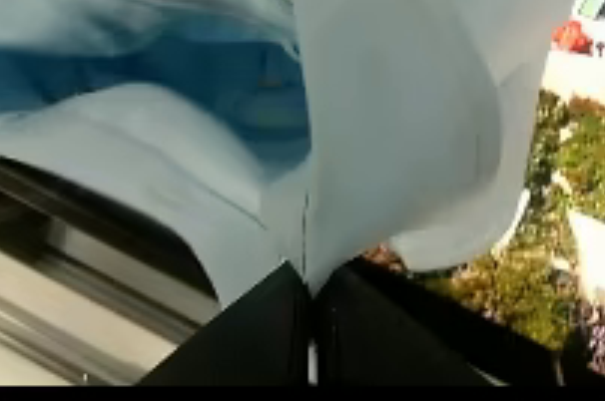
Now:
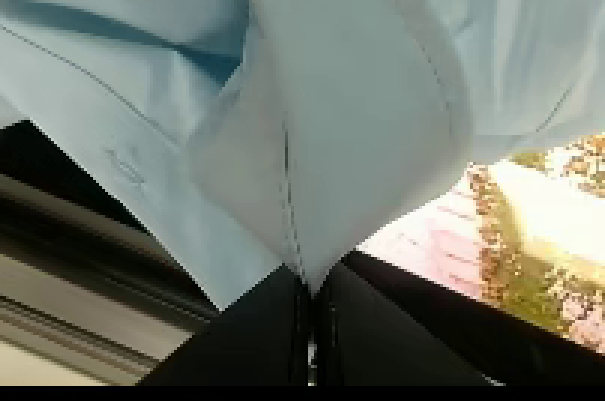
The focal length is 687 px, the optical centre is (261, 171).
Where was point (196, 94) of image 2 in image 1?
[204, 129]
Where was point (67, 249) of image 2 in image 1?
[123, 241]
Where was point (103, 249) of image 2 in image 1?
[147, 242]
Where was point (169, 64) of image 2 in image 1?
[189, 109]
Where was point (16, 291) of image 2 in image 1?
[87, 270]
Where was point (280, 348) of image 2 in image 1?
on the gripper
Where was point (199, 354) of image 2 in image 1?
on the gripper
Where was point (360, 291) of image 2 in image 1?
on the gripper
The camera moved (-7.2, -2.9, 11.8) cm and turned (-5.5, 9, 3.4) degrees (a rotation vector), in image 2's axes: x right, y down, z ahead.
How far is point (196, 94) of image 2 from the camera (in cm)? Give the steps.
Match in image 1: (204, 129)
Lens distortion: small
Without the rotation = (204, 129) rotated by (5.5, -9, -3.4) degrees = (87, 67)
Parallax in x = 87 - 196 = -109 px
Pixels from centre = 87 - 261 = -174 px
Depth = (focal length * move right - pixels from centre * move ahead) / parallax = (687 * (-7.2) - (-174) * 11.8) / (-109) = (-4946.4 - (-2053.2)) / (-109) = -2893.2 / (-109) = 26.5 cm
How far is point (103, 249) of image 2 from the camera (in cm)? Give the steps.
Match in image 1: (147, 242)
Lens distortion: small
Without the rotation = (147, 242) rotated by (5.5, -9, -3.4) degrees = (36, 187)
Parallax in x = 36 - 103 = -67 px
Pixels from centre = 36 - 261 = -225 px
Depth = (focal length * move right - pixels from centre * move ahead) / parallax = (687 * (-7.2) - (-225) * 11.8) / (-67) = (-4946.4 - (-2655)) / (-67) = -2291.4 / (-67) = 34.2 cm
